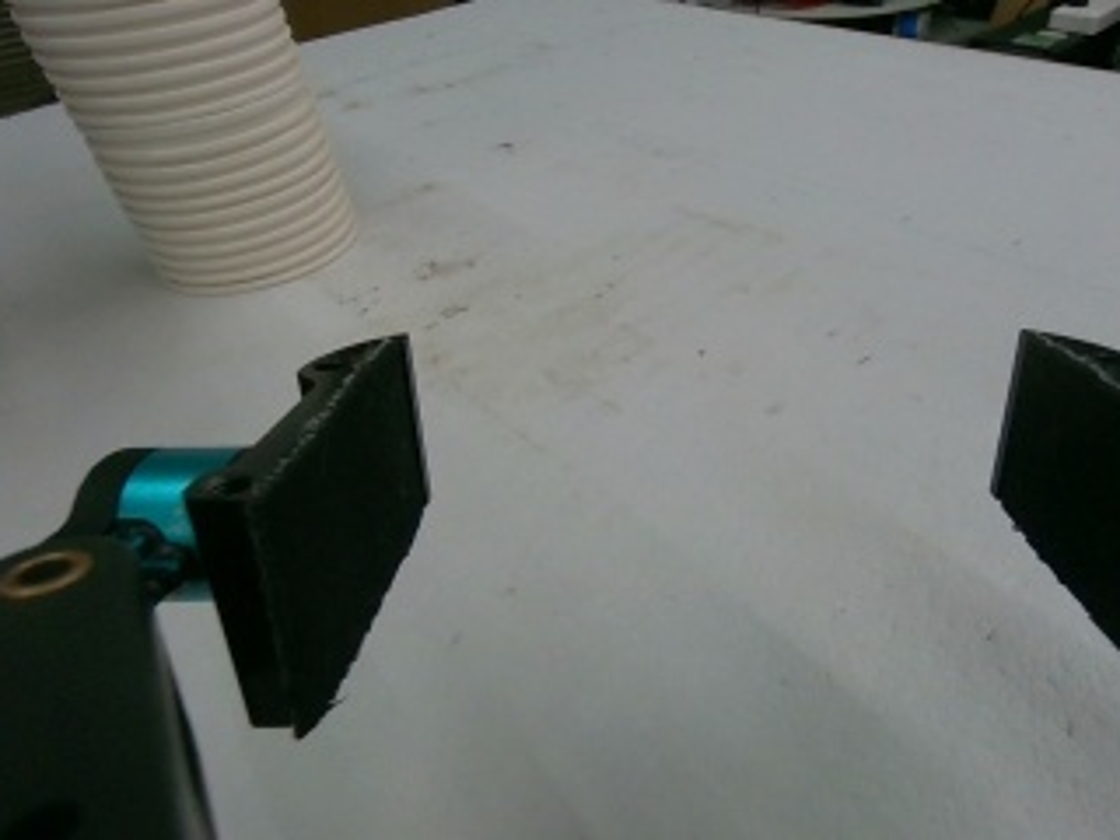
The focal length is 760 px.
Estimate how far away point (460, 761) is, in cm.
12.8
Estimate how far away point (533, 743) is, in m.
0.13
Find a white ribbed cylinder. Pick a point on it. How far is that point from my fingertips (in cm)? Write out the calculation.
Where the fingertips would meet: at (709, 477), depth ≈ 11.2 cm
White ribbed cylinder: at (208, 141), depth ≈ 23.3 cm
Forward = object depth - fingertip depth = 23.3 - 11.2 = 12.1 cm
Right of the fingertips ≈ -14.5 cm
Down from the fingertips ≈ -9.5 cm
Distance = √(forward² + right² + down²) = √(12.1² + (-14.5)² + (-9.5)²) = 21.1 cm
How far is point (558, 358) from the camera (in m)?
0.22
